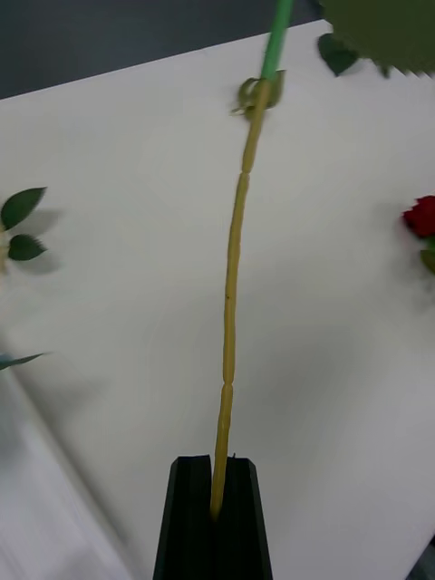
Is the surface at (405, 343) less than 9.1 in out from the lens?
no
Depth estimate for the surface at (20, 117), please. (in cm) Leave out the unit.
41
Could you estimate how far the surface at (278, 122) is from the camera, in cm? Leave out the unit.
54
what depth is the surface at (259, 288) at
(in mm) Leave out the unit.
450
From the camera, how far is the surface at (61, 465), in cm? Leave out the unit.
31
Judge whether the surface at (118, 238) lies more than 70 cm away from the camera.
no
